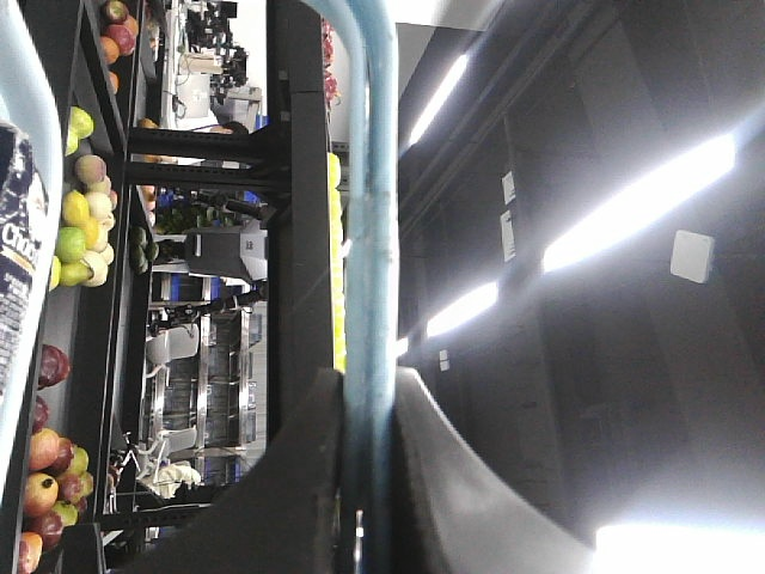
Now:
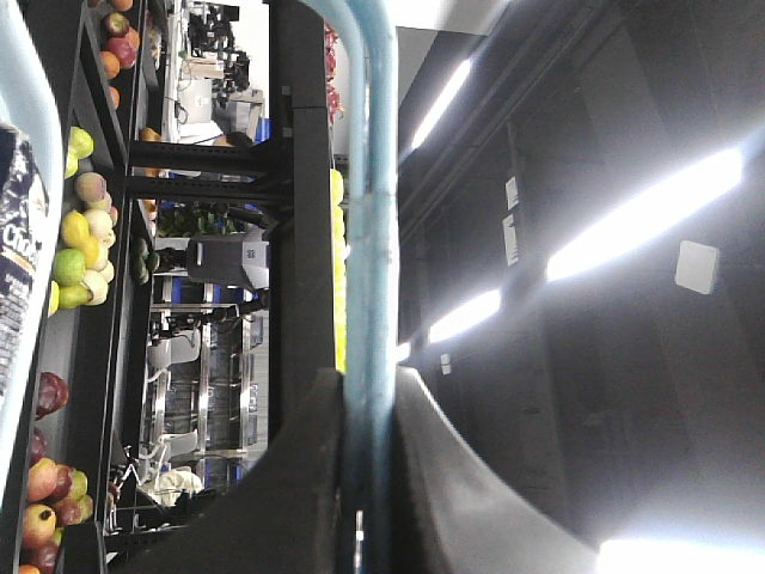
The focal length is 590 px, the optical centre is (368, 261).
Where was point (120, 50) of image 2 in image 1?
[119, 37]
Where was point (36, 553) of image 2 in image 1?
[38, 520]
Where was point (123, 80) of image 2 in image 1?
[122, 66]
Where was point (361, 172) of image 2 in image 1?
moved
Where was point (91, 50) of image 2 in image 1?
[91, 33]
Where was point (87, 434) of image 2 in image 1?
[88, 414]
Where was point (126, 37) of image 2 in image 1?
[124, 24]
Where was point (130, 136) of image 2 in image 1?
[129, 123]
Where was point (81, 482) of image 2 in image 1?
[82, 458]
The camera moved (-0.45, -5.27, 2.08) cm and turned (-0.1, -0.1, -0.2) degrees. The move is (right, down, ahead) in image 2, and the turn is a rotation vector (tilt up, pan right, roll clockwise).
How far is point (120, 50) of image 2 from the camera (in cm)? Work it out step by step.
In image 1: (119, 37)
Lens distortion: small
With the camera's turn undone = (119, 37) rotated by (0.1, 0.1, 0.2) degrees = (121, 35)
Disparity in y = 35 - 50 = -15 px
Pixels from centre = 35 - 261 = -226 px
Depth = (focal length * move down - pixels from centre * move ahead) / disparity = (590 * (-5.27) - (-226) * 2.08) / (-15) = (-3109.3 - (-470.08)) / (-15) = -2639.22 / (-15) = 175.9 cm
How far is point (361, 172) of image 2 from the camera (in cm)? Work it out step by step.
In image 1: it moved, so can't triangulate
Depth: about 12.6 cm
